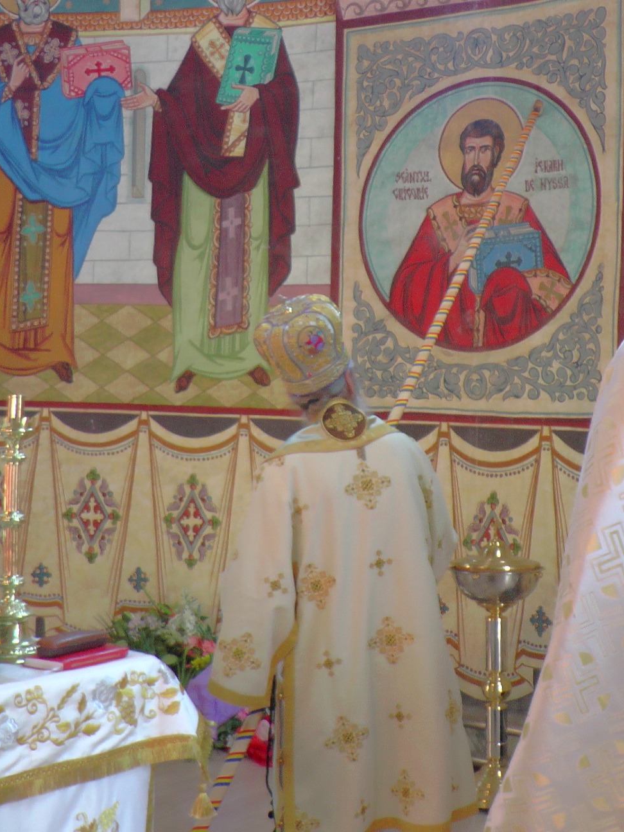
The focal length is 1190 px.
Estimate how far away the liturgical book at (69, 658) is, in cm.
250.0
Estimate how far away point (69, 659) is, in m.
2.491
